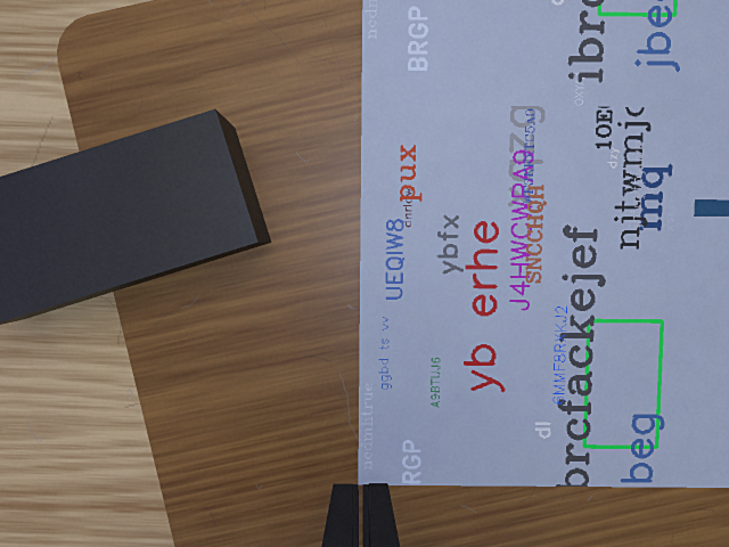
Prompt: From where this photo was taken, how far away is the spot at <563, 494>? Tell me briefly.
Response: Somewhere near 0.143 m.

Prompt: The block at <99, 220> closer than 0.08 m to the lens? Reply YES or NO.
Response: NO.

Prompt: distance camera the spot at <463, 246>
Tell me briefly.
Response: Looks like 0.139 m.

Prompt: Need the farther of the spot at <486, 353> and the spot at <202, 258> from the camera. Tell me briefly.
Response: Looks like the spot at <486, 353>.

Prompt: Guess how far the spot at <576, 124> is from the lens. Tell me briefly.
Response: Maybe 0.137 m.

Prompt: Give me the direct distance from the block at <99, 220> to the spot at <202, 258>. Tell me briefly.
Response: roughly 0.025 m

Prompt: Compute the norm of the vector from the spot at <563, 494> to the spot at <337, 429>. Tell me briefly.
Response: Somewhere around 0.065 m.

